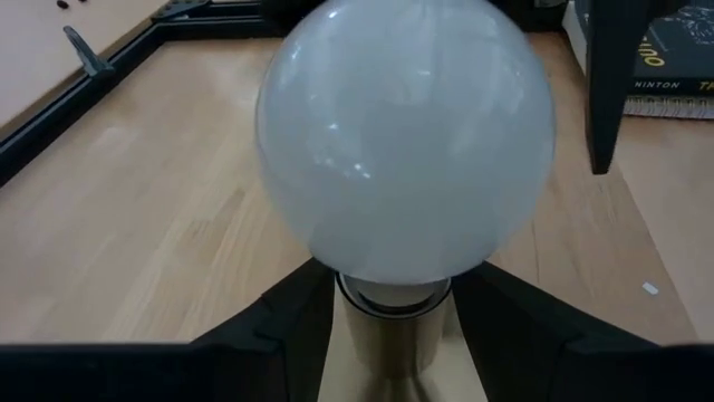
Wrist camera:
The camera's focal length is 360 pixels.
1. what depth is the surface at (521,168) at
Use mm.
Depth: 65 millimeters.
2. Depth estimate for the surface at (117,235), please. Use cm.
Maybe 24.7 centimeters.
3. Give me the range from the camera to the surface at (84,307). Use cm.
Roughly 21.1 centimeters.
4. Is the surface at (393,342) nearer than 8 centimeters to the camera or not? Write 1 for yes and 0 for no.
0
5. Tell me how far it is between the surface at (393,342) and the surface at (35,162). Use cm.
About 36.0 centimeters apart.
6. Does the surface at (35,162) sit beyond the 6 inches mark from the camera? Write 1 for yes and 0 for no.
1
